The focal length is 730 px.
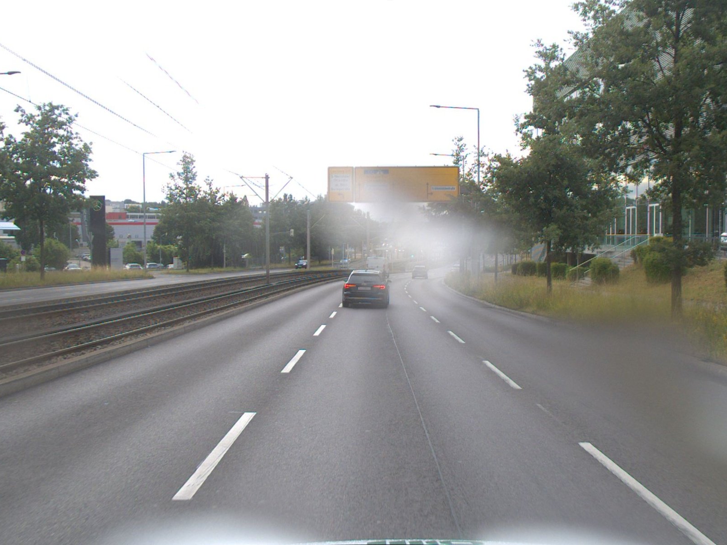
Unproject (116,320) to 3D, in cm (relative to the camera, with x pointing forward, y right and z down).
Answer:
(2153, -717, 134)

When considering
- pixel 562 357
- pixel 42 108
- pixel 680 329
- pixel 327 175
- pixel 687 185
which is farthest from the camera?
pixel 327 175

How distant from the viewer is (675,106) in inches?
579

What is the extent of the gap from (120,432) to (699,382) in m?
7.73

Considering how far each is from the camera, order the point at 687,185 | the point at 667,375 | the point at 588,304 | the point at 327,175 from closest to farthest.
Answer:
the point at 667,375 < the point at 687,185 < the point at 588,304 < the point at 327,175

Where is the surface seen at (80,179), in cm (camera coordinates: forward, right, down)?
(4936, -1882, -590)

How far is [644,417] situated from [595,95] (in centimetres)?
996

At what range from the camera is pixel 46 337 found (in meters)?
17.0

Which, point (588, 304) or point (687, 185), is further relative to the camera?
point (588, 304)

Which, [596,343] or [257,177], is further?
[257,177]

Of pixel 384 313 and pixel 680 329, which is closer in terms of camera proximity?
pixel 680 329

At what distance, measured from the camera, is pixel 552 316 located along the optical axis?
22.1 meters

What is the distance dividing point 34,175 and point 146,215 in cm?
2361

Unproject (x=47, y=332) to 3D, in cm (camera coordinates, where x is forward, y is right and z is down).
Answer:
(1755, -746, 134)

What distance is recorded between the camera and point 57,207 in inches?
1907

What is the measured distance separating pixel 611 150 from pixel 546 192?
9155 millimetres

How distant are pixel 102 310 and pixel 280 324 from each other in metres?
7.73

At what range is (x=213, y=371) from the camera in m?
10.9

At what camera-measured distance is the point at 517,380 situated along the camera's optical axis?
1033 cm

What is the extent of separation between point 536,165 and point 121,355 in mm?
18423

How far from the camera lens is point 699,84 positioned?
46.3 feet

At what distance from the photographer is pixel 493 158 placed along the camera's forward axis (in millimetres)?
27585

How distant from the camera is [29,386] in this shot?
9196mm
